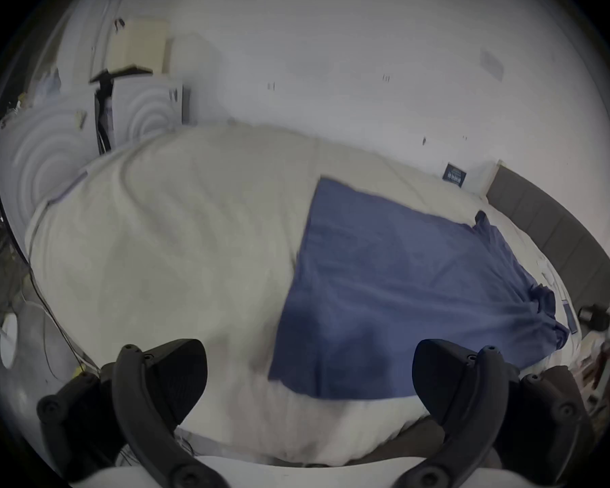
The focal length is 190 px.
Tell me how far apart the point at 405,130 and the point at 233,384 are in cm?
130.9

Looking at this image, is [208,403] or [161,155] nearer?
[208,403]

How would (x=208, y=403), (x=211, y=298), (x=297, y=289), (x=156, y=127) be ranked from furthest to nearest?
(x=156, y=127) → (x=297, y=289) → (x=211, y=298) → (x=208, y=403)

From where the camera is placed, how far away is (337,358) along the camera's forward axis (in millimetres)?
143

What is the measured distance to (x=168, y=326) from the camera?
130 mm

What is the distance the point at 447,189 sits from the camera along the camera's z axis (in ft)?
2.407

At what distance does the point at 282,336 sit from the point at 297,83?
1254 mm

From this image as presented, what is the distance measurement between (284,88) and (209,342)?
127.6 centimetres

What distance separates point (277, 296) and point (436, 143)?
131.5cm

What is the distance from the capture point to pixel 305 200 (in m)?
0.318

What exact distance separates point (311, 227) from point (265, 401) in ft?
0.687

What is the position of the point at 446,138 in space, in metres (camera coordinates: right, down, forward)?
(0.882, -0.668, 0.876)

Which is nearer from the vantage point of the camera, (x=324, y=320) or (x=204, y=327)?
(x=204, y=327)

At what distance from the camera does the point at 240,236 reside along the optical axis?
227 millimetres

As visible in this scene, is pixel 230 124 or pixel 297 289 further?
pixel 230 124

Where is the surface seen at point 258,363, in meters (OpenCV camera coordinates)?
(-0.037, 0.094, 0.130)

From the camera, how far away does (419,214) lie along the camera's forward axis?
1.196 ft

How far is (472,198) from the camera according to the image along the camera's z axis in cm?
79.4

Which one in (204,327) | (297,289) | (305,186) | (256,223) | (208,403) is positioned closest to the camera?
(208,403)

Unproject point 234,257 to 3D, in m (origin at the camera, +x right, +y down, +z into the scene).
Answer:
(-0.077, 0.015, 0.201)

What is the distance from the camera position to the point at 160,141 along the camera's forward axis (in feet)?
1.648

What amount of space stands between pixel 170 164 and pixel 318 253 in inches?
16.14

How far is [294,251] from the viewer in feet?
0.739
